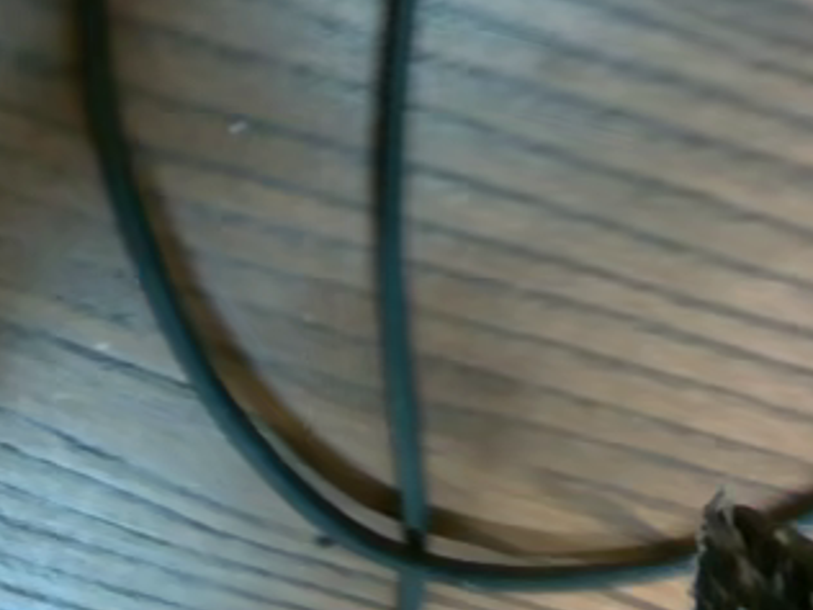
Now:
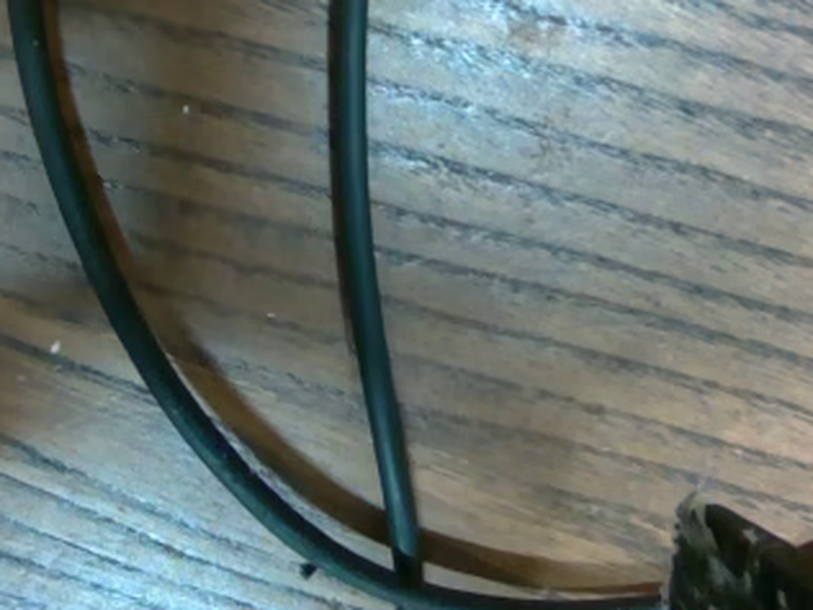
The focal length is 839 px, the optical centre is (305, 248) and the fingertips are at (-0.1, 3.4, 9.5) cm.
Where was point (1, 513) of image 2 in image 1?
[42, 495]
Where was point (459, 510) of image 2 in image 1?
[460, 488]
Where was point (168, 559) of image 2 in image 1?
[198, 534]
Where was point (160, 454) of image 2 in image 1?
[196, 442]
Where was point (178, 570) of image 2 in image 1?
[207, 543]
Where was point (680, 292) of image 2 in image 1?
[668, 301]
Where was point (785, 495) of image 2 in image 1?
[746, 473]
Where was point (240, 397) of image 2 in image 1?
[272, 392]
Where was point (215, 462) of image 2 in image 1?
[250, 453]
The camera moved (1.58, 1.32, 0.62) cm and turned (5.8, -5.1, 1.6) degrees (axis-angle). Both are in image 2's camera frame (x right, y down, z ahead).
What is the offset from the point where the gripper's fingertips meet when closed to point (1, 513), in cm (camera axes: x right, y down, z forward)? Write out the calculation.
Same point in image 1: (42, 495)
Lens distortion: small
Corrected for the turn = (42, 495) rotated by (-5.8, 5.1, -1.6) degrees = (122, 590)
Disparity in x = 122 - 1 = 121 px
Pixels from centre = 122 - 305 = -183 px
Depth = (focal length * move right - pixels from centre * move ahead) / disparity = (839 * 1.58 - (-183) * 0.62) / 121 = (1325.62 - (-113.46)) / 121 = 1439.08 / 121 = 11.9 cm
Right of the camera = (x - centre x) * depth / focal length = (1 - 305) * 11.9 / 839 = -4.3 cm
Down from the camera = (y - centre y) * depth / focal length = (513 - 248) * 11.9 / 839 = 3.8 cm
From the fingertips = (right, down, depth) - fingertips = (-4.3, 3.8, 11.9) - (-0.1, 3.4, 9.5) = (-4.2, 0.4, 2.4) cm
Would closing now pinch that exact spot? no
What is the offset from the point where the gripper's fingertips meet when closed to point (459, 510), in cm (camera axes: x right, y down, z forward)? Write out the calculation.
Same point in image 1: (460, 488)
Lens distortion: small
Corrected for the turn = (460, 488) rotated by (-5.8, 5.1, -1.6) degrees = (554, 584)
Disparity in x = 554 - 459 = 95 px
Pixels from centre = 554 - 305 = 249 px
Depth = (focal length * move right - pixels from centre * move ahead) / disparity = (839 * 1.58 - 249 * 0.62) / 95 = (1325.62 - 154.38) / 95 = 1171.24 / 95 = 12.3 cm
Right of the camera = (x - centre x) * depth / focal length = (459 - 305) * 12.3 / 839 = 2.3 cm
Down from the camera = (y - centre y) * depth / focal length = (510 - 248) * 12.3 / 839 = 3.8 cm
From the fingertips = (right, down, depth) - fingertips = (2.3, 3.8, 12.3) - (-0.1, 3.4, 9.5) = (2.4, 0.4, 2.8) cm
Would closing now pinch that exact spot? no
